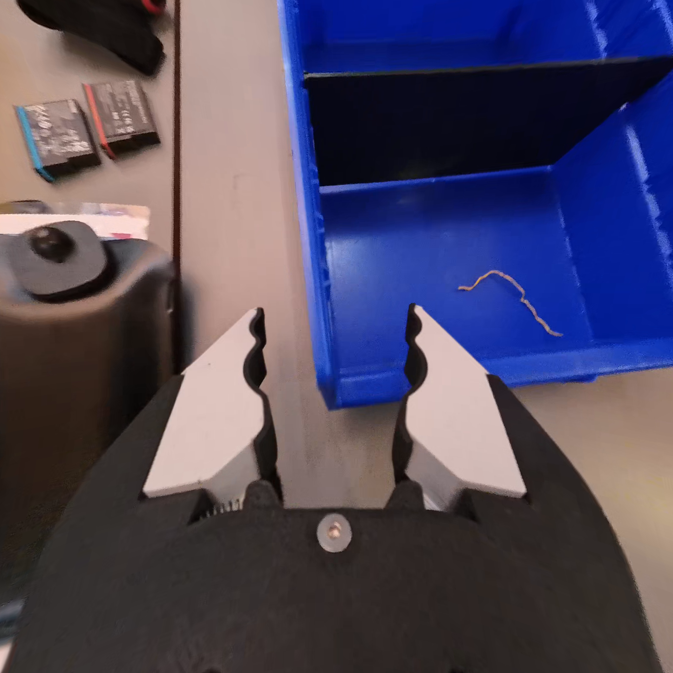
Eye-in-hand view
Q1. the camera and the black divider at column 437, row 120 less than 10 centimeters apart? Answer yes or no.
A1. no

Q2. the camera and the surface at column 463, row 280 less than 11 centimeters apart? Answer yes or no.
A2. no

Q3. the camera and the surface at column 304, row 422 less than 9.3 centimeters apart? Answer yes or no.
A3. no

